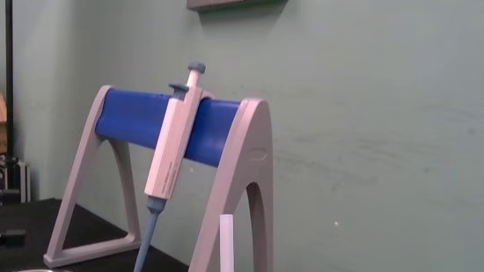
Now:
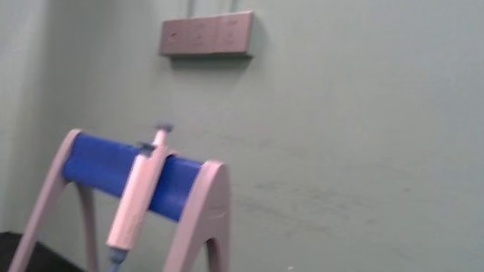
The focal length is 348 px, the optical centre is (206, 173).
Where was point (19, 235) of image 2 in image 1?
[61, 199]
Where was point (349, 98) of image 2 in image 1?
[400, 32]
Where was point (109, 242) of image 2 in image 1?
[146, 192]
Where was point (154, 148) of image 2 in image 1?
[187, 90]
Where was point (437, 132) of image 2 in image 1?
out of view
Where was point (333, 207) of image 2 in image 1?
[383, 156]
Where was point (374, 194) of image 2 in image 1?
[430, 139]
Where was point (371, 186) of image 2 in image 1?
[427, 129]
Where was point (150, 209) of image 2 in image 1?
[186, 156]
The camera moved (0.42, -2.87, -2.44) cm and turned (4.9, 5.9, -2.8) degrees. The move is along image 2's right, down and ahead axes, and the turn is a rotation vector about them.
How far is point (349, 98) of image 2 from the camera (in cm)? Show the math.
Match in image 1: (400, 32)
Lens distortion: small
Corrected for the turn = (400, 32) rotated by (-4.9, -5.9, 2.8) degrees = (356, 79)
Parallax in y = 79 - 98 = -19 px
Pixels from centre = 79 - 173 = -94 px
Depth = (focal length * move down - pixels from centre * move ahead) / parallax = (348 * (-2.87) - (-94) * (-2.44)) / (-19) = (-998.76 - 229.36) / (-19) = -1228.12 / (-19) = 64.6 cm
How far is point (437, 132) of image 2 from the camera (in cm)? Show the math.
Match in image 1: out of view, so can't triangulate
Depth by eye ≈ 56.1 cm
